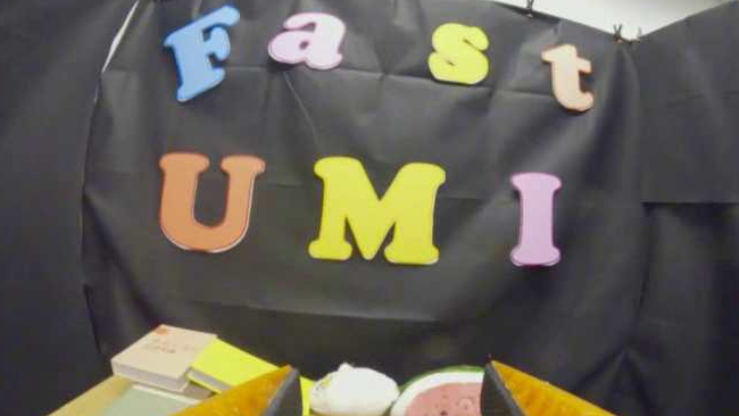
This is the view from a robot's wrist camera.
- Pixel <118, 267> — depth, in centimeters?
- roughly 86.0 cm
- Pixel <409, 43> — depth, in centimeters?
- roughly 95.7 cm
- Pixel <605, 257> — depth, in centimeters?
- roughly 87.8 cm
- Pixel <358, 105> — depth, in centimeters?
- roughly 93.8 cm
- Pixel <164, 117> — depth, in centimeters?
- roughly 92.3 cm
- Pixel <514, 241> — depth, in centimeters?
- roughly 90.1 cm
